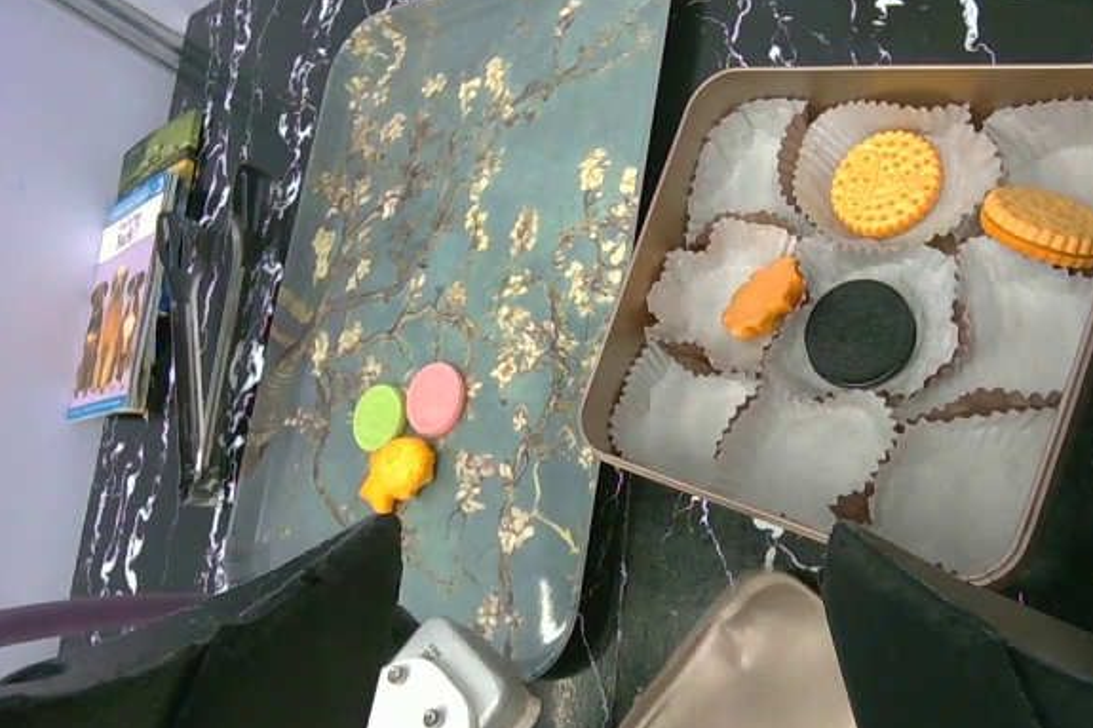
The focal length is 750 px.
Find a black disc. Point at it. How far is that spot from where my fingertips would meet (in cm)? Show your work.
Where the fingertips would meet: at (603, 538), depth ≈ 14.9 cm
Black disc: at (860, 337), depth ≈ 31.6 cm
Forward = object depth − fingertip depth = 31.6 − 14.9 = 16.7 cm
Right of the fingertips ≈ 10.7 cm
Down from the fingertips ≈ -6.4 cm
Total distance = √(forward² + right² + down²) = √(16.7² + 10.7² + (-6.4)²) = 20.8 cm
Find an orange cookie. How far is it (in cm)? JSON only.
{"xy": [890, 177], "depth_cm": 32.1}
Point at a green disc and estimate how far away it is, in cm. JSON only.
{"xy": [379, 419], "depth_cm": 46.7}
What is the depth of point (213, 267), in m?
0.649
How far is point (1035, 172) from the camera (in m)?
0.283
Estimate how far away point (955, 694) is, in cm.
9.1
